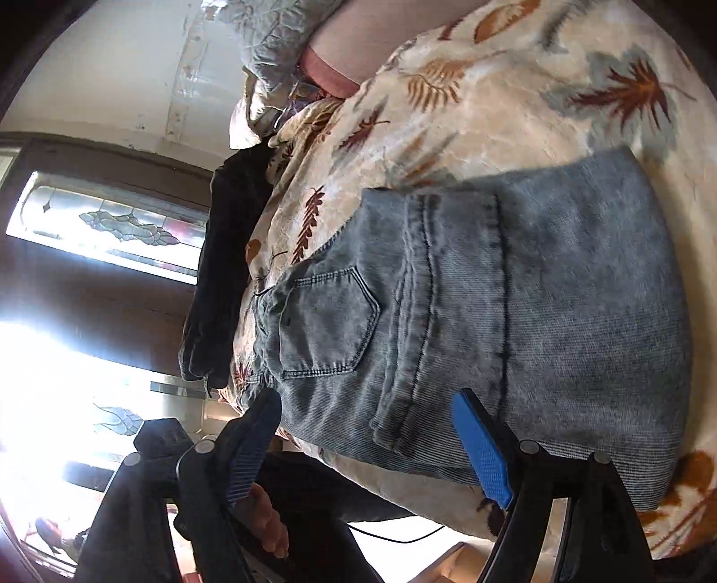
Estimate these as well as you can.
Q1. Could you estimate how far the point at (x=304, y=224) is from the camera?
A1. ~447 mm

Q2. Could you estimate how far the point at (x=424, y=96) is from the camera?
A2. ~284 mm

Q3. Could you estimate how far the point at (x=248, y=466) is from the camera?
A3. ~73 mm

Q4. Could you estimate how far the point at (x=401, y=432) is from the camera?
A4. ~149 mm

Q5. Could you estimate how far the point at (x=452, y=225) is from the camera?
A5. ~163 mm

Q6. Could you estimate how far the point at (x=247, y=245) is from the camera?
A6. ~613 mm

